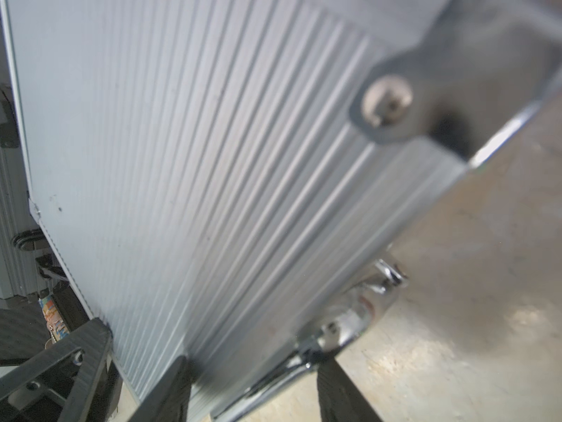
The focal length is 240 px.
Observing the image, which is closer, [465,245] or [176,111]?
[176,111]

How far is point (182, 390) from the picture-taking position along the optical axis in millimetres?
75

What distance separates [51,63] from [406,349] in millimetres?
182

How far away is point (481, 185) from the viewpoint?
80mm

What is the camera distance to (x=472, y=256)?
0.09 metres

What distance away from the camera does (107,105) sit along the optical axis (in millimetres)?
75

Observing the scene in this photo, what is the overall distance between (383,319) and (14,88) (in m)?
0.21

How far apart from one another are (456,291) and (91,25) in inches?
5.76

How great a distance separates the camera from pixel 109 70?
0.07 m

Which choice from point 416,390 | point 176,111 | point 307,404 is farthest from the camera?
point 307,404

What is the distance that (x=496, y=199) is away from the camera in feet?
0.26

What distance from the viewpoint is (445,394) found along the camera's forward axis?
0.10 metres

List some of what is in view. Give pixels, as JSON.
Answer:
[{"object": "chrome handle", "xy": [358, 318]}]

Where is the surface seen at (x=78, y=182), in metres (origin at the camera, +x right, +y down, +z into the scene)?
(-0.093, -0.012, 0.100)

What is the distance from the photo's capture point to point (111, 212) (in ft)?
0.30

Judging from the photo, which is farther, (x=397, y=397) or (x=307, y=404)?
(x=307, y=404)

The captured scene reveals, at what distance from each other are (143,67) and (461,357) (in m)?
0.14

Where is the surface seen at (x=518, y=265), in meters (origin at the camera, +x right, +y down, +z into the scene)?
(0.072, 0.016, 0.080)
